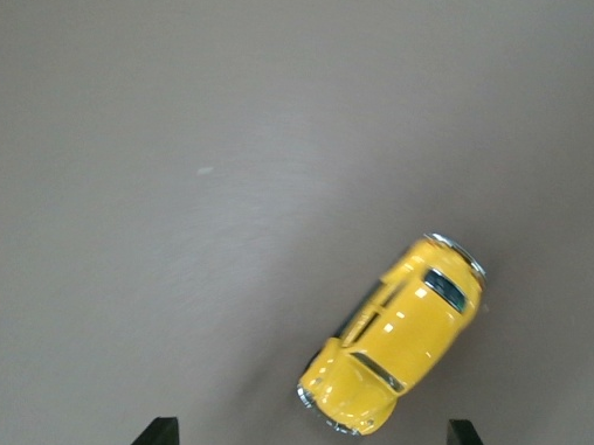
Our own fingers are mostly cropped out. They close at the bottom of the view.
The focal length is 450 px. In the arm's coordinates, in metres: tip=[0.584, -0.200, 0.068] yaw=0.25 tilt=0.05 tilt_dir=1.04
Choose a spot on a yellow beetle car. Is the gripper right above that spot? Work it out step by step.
Yellow beetle car: pixel (403, 326)
Spot straight below the gripper: (318, 384)
Gap right in the picture: about 0.039 m
Gap up in the picture: about 0.028 m
Picture right, in the arm's axes = (cos(yaw), sin(yaw)) = (cos(0.25), sin(0.25)) = (0.969, 0.247)
Picture up, in the arm's axes = (-sin(yaw), cos(yaw)) = (-0.247, 0.969)
Move = gap right * picture right + gap up * picture up = 0.039 * (0.969, 0.247) + 0.028 * (-0.247, 0.969) = (0.031, 0.037) m
Goal = tip + move = (0.584, -0.200) + (0.031, 0.037) = (0.615, -0.163) m
Length of the move = sqrt(0.031^2 + 0.037^2) = 0.048 m
Lined up (within 0.02 m)? 0.048 >= 0.02, so no
